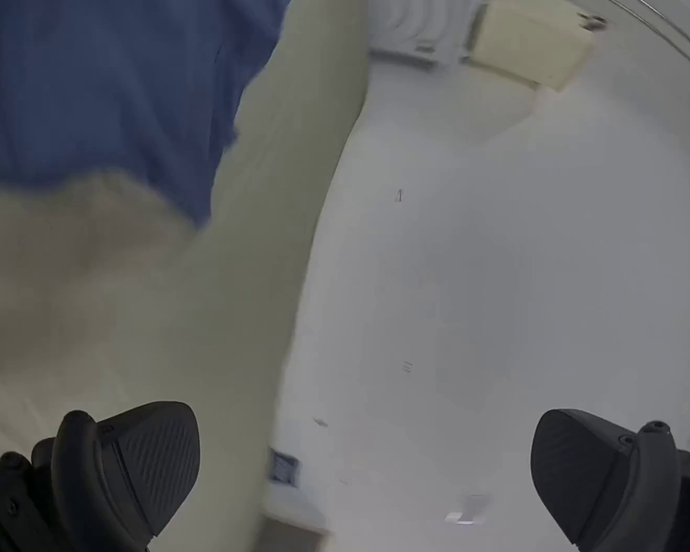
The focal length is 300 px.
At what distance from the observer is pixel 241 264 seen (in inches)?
22.76

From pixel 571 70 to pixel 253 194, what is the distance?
4.421ft

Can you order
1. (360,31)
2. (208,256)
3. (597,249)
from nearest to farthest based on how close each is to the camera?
(208,256), (360,31), (597,249)

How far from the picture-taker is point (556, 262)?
1.073 m

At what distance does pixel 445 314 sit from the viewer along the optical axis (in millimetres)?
1129

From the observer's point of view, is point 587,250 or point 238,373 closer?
point 238,373

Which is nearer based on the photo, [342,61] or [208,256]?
[208,256]

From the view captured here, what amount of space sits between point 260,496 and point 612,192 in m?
2.185

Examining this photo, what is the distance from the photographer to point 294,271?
0.968 m

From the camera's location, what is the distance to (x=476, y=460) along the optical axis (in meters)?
1.083

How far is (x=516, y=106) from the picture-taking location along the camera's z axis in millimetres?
1117

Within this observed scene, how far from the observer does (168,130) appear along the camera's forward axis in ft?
0.911

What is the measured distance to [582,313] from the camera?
1.046m

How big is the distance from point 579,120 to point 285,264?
5.209 feet

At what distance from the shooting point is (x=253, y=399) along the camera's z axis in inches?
32.19

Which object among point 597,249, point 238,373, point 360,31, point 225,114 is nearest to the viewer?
point 225,114

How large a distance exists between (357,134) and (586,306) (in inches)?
51.00

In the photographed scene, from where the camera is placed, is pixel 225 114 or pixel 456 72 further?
pixel 456 72

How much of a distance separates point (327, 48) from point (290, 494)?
5.660 feet

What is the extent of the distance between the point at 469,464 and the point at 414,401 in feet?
1.413

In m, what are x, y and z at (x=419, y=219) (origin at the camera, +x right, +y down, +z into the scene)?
(0.296, -0.227, 1.154)

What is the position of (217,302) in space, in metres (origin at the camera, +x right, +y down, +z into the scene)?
(-0.234, 0.049, 0.515)

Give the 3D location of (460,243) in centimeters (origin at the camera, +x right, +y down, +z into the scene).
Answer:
(46.5, -12.9, 113.1)
